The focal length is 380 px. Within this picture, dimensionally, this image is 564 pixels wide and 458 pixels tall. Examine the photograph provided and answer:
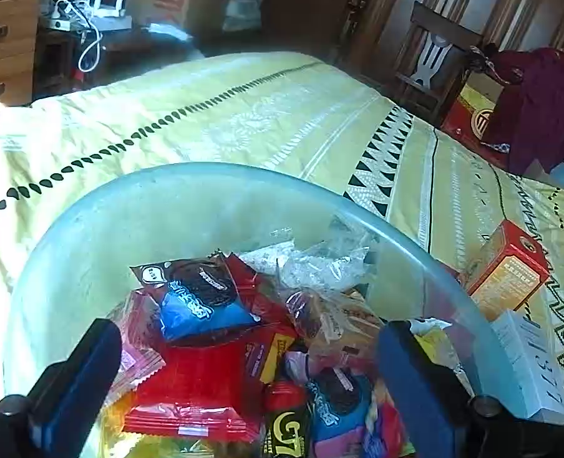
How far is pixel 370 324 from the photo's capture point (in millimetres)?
231

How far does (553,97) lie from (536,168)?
336 mm

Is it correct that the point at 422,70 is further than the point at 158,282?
Yes

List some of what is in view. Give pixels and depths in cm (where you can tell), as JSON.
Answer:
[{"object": "bed", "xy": [249, 115], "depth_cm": 68.6}, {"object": "clear glass bowl", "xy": [75, 246]}, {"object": "orange-red box", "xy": [505, 271], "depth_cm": 39.2}]

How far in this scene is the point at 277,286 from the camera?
0.837ft

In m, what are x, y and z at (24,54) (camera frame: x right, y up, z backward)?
(-0.717, 0.506, -0.824)

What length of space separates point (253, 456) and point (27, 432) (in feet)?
0.485

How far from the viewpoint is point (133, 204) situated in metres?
0.234

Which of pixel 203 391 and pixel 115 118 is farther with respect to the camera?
pixel 115 118

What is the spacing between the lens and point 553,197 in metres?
1.214

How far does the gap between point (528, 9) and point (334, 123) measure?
166.1 centimetres

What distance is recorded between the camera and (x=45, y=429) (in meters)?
0.059

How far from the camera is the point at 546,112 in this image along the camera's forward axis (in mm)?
1339

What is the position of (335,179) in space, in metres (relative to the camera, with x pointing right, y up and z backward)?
(0.089, 0.081, -0.624)

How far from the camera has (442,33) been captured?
66.16 inches

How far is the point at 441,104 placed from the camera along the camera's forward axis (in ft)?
5.802

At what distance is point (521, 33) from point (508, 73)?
447 millimetres

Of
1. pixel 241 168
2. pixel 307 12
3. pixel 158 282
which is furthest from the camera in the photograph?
pixel 307 12
